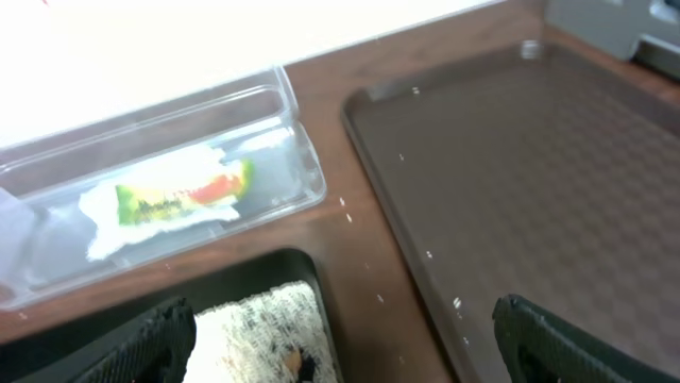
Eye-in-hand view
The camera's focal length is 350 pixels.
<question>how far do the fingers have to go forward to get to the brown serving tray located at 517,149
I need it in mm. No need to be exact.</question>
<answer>The forward distance from the fingertips along the gripper's axis to the brown serving tray located at 517,149 is 257 millimetres.</answer>
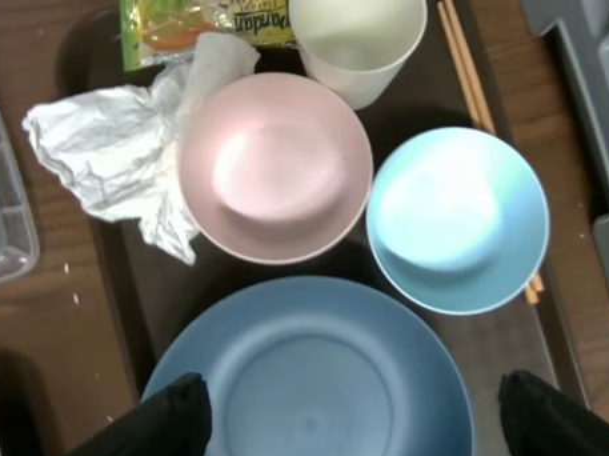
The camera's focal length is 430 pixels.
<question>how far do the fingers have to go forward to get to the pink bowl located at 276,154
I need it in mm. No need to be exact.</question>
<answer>The forward distance from the fingertips along the gripper's axis to the pink bowl located at 276,154 is 238 millimetres.</answer>
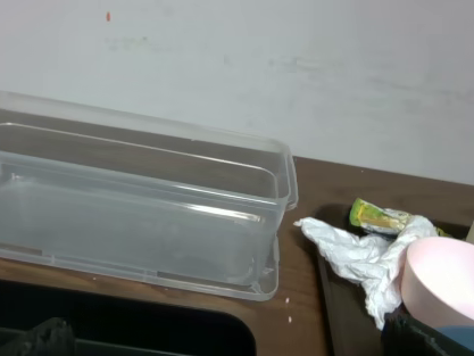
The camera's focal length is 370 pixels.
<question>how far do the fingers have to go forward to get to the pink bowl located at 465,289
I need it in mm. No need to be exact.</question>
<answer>The forward distance from the fingertips along the gripper's axis to the pink bowl is 226 millimetres.</answer>
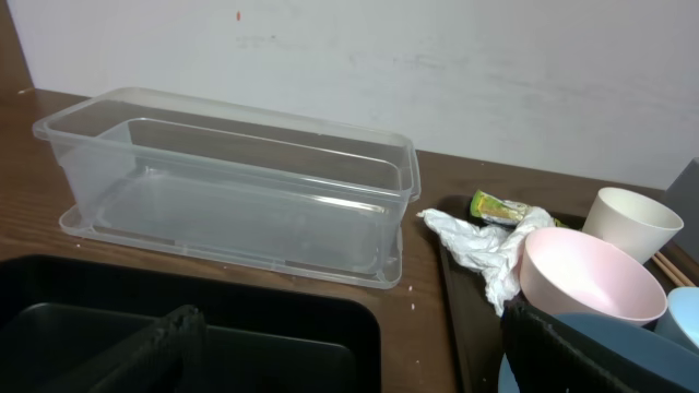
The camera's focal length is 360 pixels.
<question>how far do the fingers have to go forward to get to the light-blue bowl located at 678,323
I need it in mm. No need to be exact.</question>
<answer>The forward distance from the fingertips along the gripper's axis to the light-blue bowl located at 678,323 is 137 millimetres.</answer>
